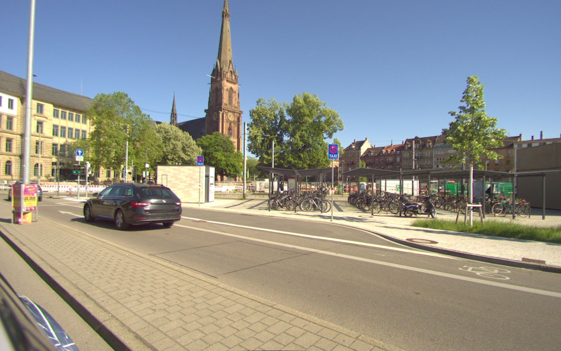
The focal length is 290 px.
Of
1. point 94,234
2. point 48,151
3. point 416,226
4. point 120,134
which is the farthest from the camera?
point 48,151

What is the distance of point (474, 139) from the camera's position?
11206 millimetres

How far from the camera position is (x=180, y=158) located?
70705 mm

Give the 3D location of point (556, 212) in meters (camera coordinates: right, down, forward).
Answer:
(18.04, 2.34, 18.74)

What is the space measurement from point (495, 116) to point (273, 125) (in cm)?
5974

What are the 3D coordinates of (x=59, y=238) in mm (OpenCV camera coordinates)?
(-5145, 1484, 6920)

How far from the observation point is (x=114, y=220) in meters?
9.58

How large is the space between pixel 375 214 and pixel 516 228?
756cm

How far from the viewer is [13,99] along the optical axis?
61763 millimetres

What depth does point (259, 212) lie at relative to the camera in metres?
16.6

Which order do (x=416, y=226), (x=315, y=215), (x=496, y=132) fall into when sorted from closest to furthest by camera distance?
(x=496, y=132) < (x=416, y=226) < (x=315, y=215)

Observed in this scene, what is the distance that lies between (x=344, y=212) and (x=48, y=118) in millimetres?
76252

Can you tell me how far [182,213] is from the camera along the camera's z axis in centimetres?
950

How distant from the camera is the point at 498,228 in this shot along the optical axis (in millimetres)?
10168

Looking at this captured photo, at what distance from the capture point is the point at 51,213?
1451 cm

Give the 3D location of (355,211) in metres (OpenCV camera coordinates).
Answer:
(4.92, 2.25, 18.16)

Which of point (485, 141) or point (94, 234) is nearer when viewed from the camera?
point (94, 234)

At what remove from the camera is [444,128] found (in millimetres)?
12037

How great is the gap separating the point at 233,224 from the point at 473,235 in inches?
323

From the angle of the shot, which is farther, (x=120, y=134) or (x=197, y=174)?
(x=120, y=134)

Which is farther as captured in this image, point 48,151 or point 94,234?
point 48,151

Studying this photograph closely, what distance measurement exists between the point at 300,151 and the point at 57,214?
1988 inches

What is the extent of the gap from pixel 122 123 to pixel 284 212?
185ft
